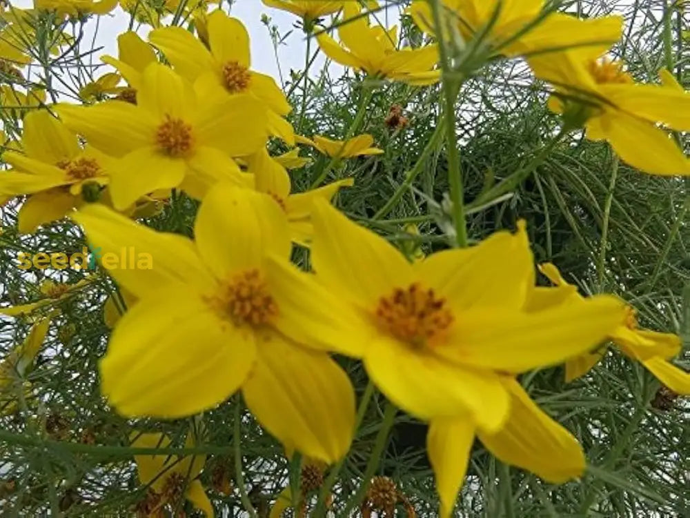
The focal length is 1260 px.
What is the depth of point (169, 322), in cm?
15.5
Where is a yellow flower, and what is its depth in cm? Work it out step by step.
Pixel: (432, 316)
Endpoints: (272, 277), (587, 349)
Apparent span = sqrt((587 - 272)^2 + (349 - 277)^2) = 323 px
Actual span ≈ 4.0 cm
Distance from the camera = focal length * actual span / apparent span = 1260 * 4.0 / 323 = 15.6 cm
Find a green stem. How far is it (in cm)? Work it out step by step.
Pixel: (605, 223)
Endpoints: (599, 290), (615, 155)
Apparent span = sqrt((615 - 599)^2 + (290 - 155)^2) = 136 px
Actual span ≈ 2.9 cm
Distance from the camera = focal length * actual span / apparent span = 1260 * 2.9 / 136 = 26.9 cm
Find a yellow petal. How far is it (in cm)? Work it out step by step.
Pixel: (533, 334)
Endpoints: (437, 350), (622, 317)
Apparent span = sqrt((622 - 437)^2 + (350 - 317)^2) = 188 px
Actual span ≈ 2.3 cm
Distance from the camera = focal length * actual span / apparent span = 1260 * 2.3 / 188 = 15.4 cm
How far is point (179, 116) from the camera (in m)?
0.211
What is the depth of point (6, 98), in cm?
35.2
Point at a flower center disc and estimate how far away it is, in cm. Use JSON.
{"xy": [414, 314], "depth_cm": 15.8}
